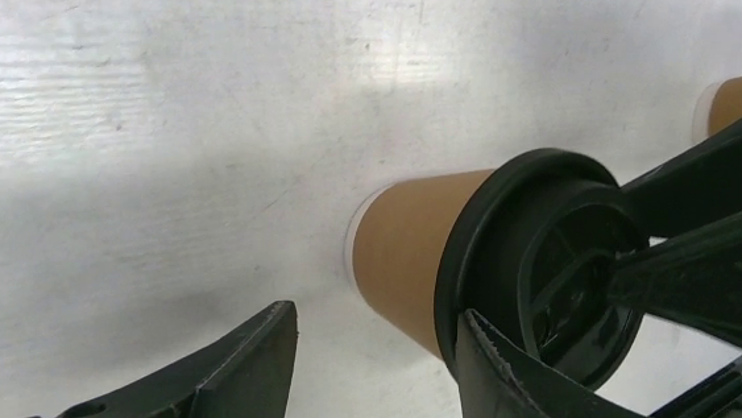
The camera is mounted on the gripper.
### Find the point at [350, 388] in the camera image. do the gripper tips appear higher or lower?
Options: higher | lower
higher

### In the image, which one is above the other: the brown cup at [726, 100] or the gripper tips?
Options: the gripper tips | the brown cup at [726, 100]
the brown cup at [726, 100]

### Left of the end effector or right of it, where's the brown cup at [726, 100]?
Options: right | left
right

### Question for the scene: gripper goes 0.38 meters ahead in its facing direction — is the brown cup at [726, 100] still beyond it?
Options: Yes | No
No

